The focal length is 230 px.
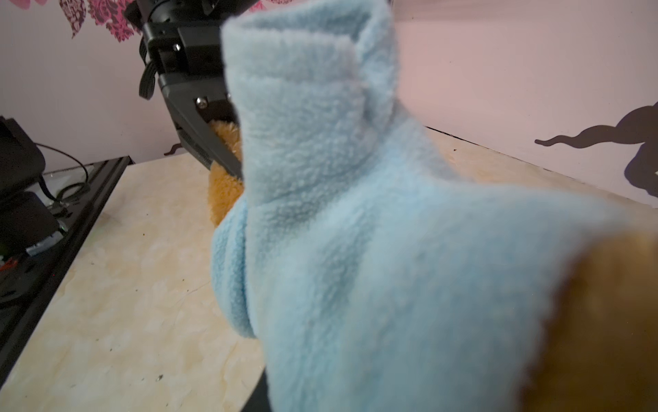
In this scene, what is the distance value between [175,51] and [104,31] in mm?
514

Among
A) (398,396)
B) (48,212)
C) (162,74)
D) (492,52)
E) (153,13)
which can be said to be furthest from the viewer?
(492,52)

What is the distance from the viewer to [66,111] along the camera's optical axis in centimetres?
49.6

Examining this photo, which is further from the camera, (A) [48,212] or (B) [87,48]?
(B) [87,48]

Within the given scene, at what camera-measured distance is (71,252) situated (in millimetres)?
304

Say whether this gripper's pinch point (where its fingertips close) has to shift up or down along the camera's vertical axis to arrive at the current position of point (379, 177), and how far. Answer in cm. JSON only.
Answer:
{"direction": "up", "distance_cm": 5.4}

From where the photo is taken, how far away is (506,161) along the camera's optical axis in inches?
16.72

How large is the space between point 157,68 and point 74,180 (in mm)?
489

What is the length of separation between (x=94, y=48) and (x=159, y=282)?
51.4 centimetres

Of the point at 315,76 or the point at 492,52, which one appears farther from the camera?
the point at 492,52

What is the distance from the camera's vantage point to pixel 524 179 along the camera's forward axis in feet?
1.23

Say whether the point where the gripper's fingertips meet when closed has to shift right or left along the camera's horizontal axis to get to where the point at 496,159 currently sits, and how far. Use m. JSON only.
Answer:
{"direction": "right", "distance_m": 0.335}

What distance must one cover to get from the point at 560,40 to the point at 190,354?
2.128 feet

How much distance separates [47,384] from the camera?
18.3 centimetres

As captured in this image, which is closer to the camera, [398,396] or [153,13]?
[398,396]

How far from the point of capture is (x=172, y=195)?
0.41m

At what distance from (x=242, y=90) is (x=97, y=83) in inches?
26.48

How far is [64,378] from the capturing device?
7.32 inches

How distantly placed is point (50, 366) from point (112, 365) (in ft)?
0.18

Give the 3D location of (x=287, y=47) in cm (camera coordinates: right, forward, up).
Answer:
(-0.6, 4.7, 2.8)

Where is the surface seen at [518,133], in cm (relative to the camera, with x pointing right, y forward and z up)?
(39.4, 45.4, 11.3)

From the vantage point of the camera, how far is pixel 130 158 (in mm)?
579

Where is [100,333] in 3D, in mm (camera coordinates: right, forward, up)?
(-203, 214, -120)

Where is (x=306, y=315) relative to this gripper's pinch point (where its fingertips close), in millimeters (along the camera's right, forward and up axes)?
(-2, -40, 24)

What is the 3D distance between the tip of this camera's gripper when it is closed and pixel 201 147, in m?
0.14

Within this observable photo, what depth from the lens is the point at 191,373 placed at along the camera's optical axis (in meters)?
0.18

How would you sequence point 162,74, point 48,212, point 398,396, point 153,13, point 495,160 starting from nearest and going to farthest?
point 398,396, point 162,74, point 153,13, point 48,212, point 495,160
